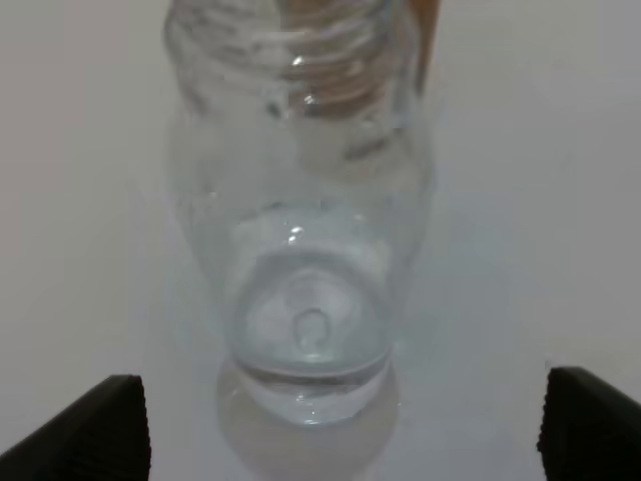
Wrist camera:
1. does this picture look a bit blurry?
yes, it looks a bit blurry.
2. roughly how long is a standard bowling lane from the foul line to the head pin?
about 60 feet (18 metres)
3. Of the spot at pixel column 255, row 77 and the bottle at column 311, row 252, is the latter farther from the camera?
No.
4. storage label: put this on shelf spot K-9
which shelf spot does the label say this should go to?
it should go to shelf spot K-9.
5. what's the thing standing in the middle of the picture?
a clear glass bottle or jar
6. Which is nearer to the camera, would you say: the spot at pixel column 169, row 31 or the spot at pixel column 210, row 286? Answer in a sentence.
Pretty sure it's the spot at pixel column 210, row 286.
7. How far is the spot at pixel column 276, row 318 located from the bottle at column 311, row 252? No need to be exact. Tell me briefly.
3 centimeters
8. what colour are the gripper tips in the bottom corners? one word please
black
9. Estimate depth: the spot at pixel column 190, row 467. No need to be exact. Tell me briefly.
17 centimeters or so.
